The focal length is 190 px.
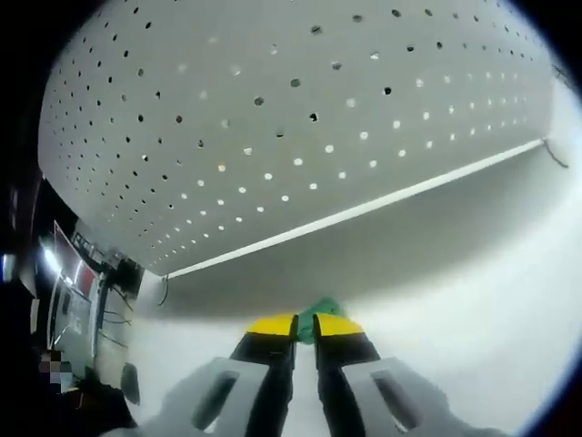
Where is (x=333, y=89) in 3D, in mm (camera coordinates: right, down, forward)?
(18, -79, 93)

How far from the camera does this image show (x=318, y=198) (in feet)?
0.531

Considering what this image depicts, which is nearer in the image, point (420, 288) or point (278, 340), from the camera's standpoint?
point (278, 340)

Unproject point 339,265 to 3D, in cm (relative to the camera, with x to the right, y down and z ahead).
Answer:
(3.1, 3.5, 15.8)

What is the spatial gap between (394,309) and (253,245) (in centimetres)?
16.7

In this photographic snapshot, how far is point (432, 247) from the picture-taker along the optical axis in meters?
0.125

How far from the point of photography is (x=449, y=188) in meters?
0.142

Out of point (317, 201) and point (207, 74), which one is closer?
point (207, 74)

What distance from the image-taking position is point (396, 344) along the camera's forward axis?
0.100 m

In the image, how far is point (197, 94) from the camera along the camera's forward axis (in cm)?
8.6

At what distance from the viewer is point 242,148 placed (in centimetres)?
12.1

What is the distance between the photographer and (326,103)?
0.100 metres

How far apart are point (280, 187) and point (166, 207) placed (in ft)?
0.388

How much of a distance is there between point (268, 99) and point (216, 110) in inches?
1.33

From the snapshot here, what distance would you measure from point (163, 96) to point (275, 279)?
0.182 meters

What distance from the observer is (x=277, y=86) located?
0.090 metres

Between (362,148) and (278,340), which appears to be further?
(362,148)
